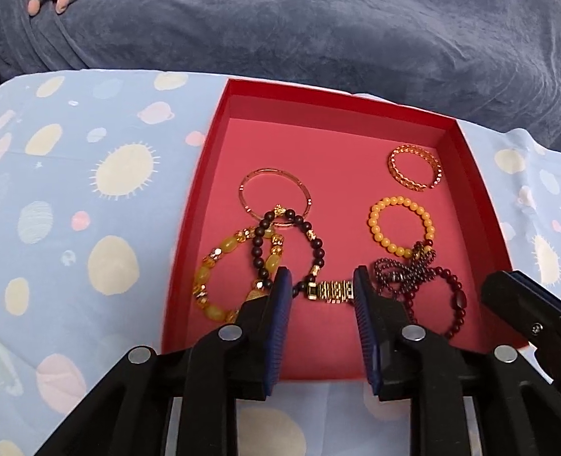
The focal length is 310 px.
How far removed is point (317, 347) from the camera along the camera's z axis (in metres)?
0.202

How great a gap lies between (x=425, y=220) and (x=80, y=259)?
0.301 m

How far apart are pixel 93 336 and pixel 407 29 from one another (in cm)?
85.9

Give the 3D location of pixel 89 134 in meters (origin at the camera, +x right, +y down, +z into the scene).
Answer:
(-0.211, -0.093, 0.276)

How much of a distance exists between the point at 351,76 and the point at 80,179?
0.675 meters

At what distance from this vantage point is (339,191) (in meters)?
0.269

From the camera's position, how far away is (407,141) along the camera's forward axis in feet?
1.005

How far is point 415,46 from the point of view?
0.626m

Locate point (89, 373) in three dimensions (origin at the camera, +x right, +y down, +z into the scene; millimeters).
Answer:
(-140, 107, 171)

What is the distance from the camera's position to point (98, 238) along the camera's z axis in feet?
0.732

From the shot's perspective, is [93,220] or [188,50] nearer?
[93,220]

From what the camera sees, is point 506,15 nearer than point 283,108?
No

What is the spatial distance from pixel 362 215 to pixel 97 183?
245 mm

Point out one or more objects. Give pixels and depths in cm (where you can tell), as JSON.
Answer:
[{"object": "thin rose-gold bangle", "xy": [276, 192]}, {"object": "yellow bead bracelet", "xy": [400, 226]}, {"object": "gold watch", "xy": [333, 292], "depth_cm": 21.6}, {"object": "dark bead bracelet", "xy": [288, 245]}, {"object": "gold cuff", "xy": [415, 167], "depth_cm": 29.4}, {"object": "amber bead bracelet", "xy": [220, 275]}]

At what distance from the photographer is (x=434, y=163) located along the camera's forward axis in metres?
0.292

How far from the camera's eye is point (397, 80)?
0.693 meters

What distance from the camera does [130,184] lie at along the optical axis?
9.90 inches

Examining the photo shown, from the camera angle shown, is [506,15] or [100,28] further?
[506,15]
